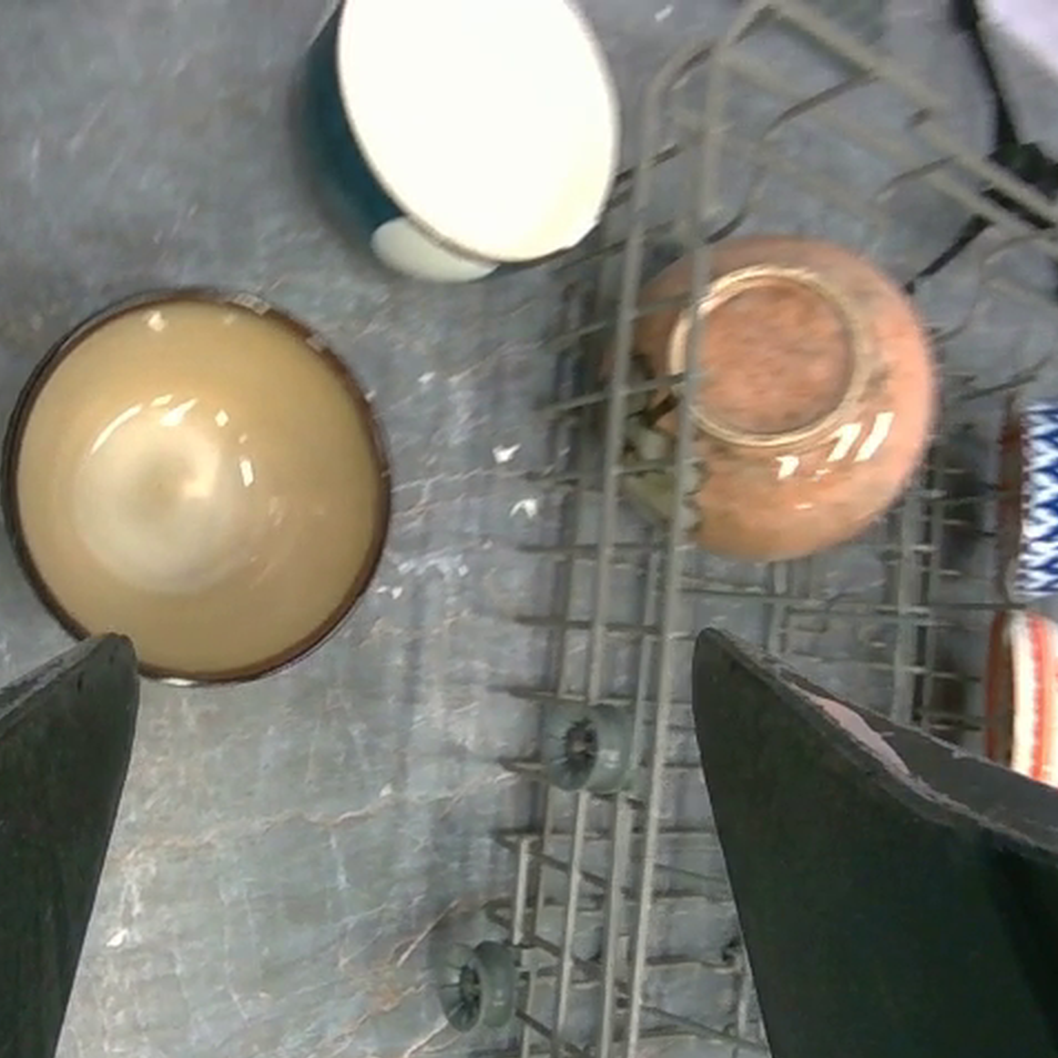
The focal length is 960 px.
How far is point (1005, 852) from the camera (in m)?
0.069
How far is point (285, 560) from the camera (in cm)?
30.9
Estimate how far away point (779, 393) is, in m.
0.332
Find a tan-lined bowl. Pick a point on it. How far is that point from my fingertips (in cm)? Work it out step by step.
Where the fingertips would meet: at (410, 655), depth ~ 14.9 cm
Tan-lined bowl: at (196, 453), depth ~ 31.6 cm
Forward = object depth - fingertip depth = 31.6 - 14.9 = 16.7 cm
Right of the fingertips ~ -7.3 cm
Down from the fingertips ~ -4.6 cm
Distance = sqrt(forward**2 + right**2 + down**2) = sqrt(16.7**2 + (-7.3)**2 + (-4.6)**2) = 18.8 cm
